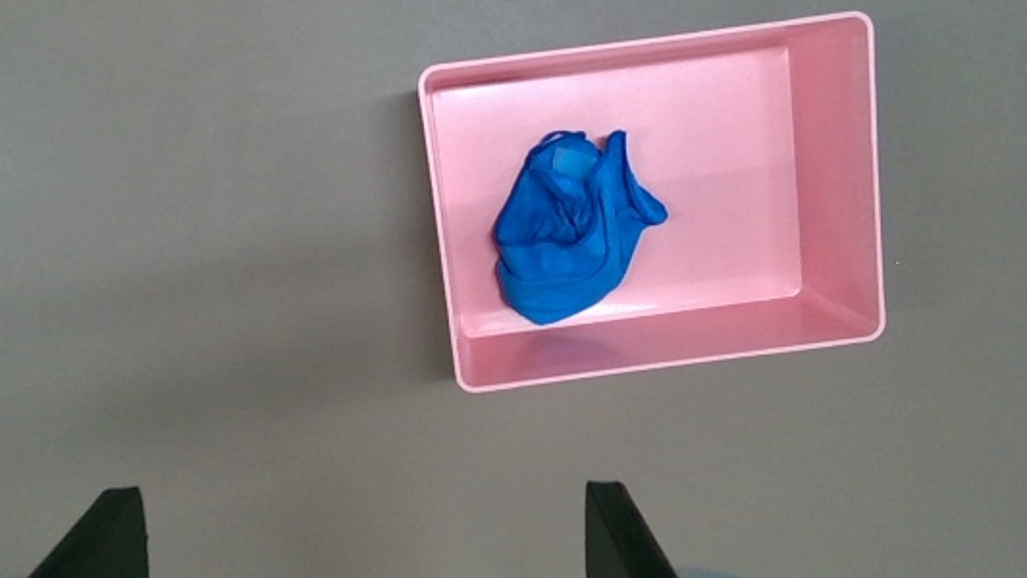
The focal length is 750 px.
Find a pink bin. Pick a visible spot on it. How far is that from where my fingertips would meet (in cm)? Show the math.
Where the fingertips would meet: pixel (365, 498), depth: about 16.4 cm
Pink bin: pixel (750, 122), depth: about 62.1 cm
Ahead = object depth - fingertip depth = 62.1 - 16.4 = 45.7 cm
Right of the fingertips: about 29.2 cm
Down from the fingertips: about -14.7 cm
Distance = sqrt(ahead^2 + right^2 + down^2) = sqrt(45.7^2 + 29.2^2 + (-14.7)^2) = 56.2 cm
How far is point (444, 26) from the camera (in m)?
0.613
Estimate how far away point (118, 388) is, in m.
0.659
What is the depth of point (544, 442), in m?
0.667
